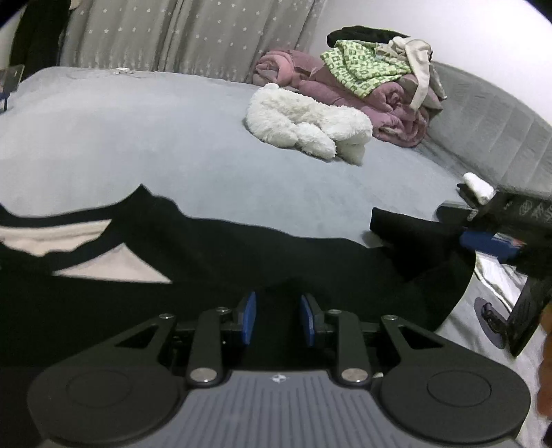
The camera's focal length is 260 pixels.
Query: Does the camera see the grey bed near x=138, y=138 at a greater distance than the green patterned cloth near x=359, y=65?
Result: nope
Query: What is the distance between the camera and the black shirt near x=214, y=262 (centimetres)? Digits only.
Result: 17.6
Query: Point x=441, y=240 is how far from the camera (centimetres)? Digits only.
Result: 21.5
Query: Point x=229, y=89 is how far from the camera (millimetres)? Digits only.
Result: 886
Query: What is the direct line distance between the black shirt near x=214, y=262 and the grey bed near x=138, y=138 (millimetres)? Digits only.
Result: 261
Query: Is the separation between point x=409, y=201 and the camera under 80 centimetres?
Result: yep
